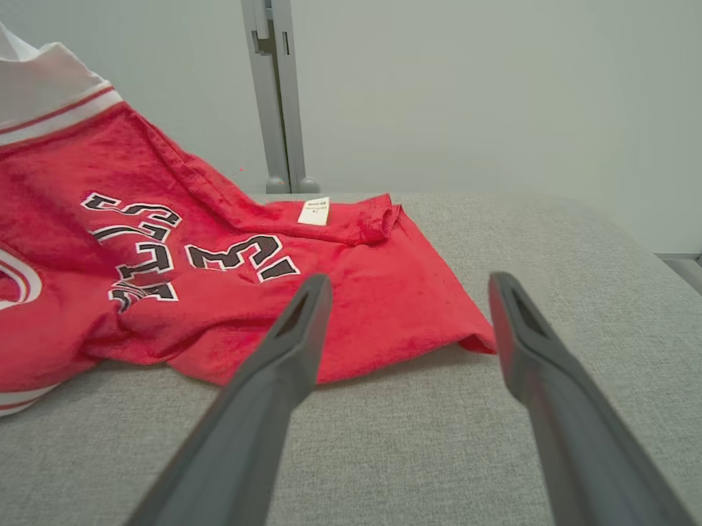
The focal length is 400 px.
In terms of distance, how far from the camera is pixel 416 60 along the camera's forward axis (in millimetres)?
677

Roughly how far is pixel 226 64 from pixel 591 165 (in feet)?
2.361

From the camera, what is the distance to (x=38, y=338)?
23.7cm

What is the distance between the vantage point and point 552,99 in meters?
0.694

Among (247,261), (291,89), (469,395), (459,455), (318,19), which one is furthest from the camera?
(291,89)

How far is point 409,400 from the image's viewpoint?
0.240 m

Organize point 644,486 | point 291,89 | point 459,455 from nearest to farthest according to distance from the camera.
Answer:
point 644,486 → point 459,455 → point 291,89

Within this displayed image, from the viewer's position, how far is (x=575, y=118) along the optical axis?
0.709 metres

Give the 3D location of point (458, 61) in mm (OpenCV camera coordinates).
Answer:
(188, -354, 671)

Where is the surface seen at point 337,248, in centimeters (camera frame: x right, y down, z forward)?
(-1.1, -1.2, 34.2)

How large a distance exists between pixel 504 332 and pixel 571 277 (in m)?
0.298

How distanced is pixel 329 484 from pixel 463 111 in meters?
0.685

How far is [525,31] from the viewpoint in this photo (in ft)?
2.088

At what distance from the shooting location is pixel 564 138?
73.2 cm

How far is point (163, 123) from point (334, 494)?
74.7 centimetres

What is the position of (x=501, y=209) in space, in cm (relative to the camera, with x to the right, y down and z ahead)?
(17.7, -6.3, 45.0)

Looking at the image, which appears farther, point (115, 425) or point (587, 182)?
point (587, 182)

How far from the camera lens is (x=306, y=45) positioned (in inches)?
26.57

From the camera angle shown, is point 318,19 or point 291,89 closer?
point 318,19

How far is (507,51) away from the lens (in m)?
0.656

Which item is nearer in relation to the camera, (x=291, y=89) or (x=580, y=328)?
(x=580, y=328)

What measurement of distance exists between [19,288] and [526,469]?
1.143 feet

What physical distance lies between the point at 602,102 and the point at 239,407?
0.852m
